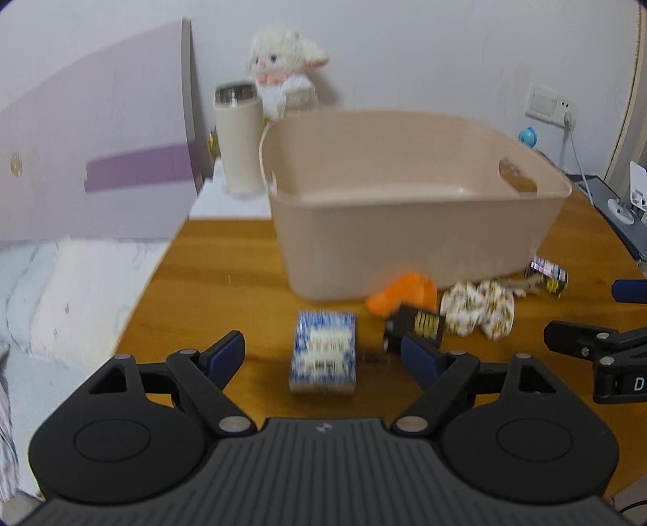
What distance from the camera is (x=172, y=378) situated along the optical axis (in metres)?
0.08

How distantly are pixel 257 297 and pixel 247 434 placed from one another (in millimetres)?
229

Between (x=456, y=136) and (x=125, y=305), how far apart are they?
745 millimetres

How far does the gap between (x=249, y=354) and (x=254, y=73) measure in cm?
49.0

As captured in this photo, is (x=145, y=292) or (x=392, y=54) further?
(x=392, y=54)

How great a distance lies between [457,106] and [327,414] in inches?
26.47

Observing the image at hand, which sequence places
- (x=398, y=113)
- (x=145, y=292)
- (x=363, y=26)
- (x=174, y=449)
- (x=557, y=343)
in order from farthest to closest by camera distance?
(x=363, y=26)
(x=398, y=113)
(x=145, y=292)
(x=557, y=343)
(x=174, y=449)

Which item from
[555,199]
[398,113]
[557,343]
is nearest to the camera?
[557,343]

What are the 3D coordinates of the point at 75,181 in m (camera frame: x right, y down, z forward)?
(-0.715, -0.236, 0.621)

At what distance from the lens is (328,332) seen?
0.23 meters

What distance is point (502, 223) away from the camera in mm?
212

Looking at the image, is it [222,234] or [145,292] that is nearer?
[145,292]

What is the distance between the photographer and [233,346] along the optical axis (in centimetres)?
12.4

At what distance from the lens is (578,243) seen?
33.8 centimetres

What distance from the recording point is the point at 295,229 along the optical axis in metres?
0.20

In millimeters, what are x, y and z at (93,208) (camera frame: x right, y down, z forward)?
(-666, -159, 673)

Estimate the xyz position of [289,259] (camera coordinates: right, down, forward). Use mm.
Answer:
(-27, -3, 234)

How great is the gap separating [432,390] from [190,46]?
2.461 feet

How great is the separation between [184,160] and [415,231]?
583 mm

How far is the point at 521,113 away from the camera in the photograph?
1.816ft

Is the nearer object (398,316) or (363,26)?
(398,316)

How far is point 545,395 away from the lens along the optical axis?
59mm

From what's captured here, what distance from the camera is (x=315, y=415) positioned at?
0.20 meters
